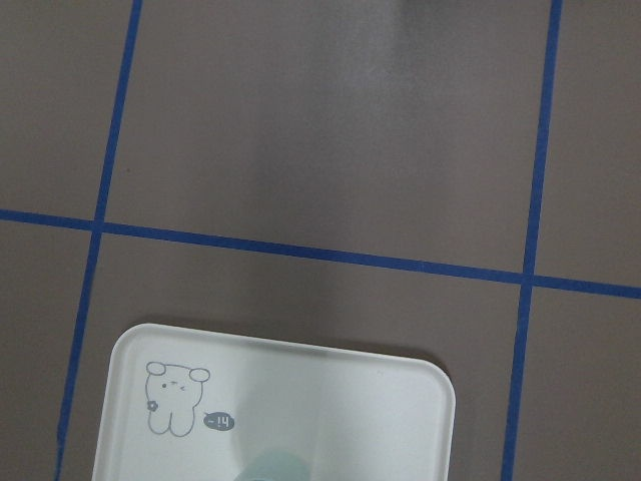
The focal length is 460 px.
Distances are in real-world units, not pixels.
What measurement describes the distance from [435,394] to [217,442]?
200 millimetres

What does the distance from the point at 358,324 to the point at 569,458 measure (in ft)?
0.712

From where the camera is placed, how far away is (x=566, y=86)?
0.421 m

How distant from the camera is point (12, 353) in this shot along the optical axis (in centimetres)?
43.3

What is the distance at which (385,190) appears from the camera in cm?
42.5

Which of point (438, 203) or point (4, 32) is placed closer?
point (438, 203)

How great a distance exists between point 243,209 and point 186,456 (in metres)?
0.229

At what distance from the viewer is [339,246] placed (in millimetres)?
424

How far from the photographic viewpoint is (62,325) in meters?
0.432

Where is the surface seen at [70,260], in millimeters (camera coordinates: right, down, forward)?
(-236, 20, 436)

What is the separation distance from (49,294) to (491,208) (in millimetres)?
418

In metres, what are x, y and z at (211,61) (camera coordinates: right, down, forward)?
(-0.104, -0.169, 0.442)

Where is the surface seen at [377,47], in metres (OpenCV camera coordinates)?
(0.053, -0.179, 0.433)

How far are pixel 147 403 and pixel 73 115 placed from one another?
28.2 cm

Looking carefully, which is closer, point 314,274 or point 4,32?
point 314,274

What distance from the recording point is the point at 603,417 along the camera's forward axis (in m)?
0.403

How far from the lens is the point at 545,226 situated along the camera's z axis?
0.415 m

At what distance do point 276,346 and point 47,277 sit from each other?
8.96 inches

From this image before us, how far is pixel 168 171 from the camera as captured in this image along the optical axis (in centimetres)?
43.7

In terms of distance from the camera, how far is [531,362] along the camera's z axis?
1.342 ft

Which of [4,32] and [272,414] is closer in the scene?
[272,414]
